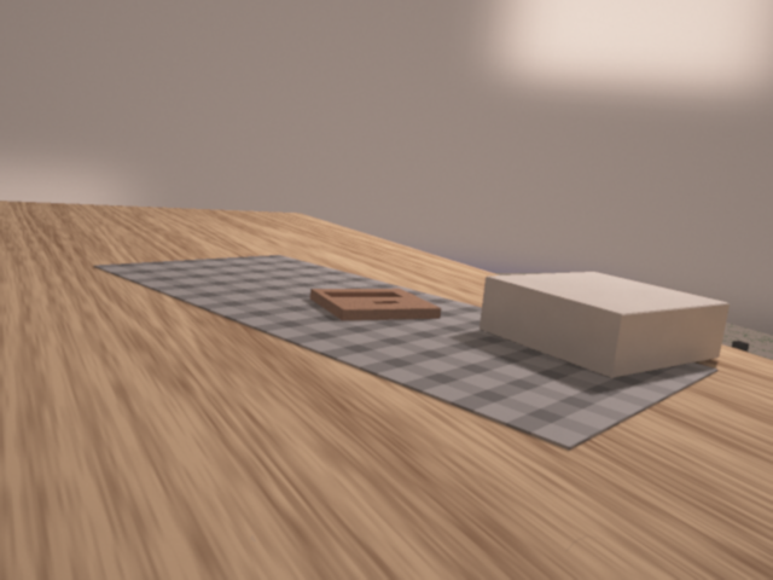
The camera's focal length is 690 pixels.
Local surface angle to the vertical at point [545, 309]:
0°
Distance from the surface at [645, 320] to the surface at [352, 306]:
0.198 m
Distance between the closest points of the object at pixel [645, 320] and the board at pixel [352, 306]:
0.036 m
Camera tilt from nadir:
79°
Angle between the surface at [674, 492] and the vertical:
90°
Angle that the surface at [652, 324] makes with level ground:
90°
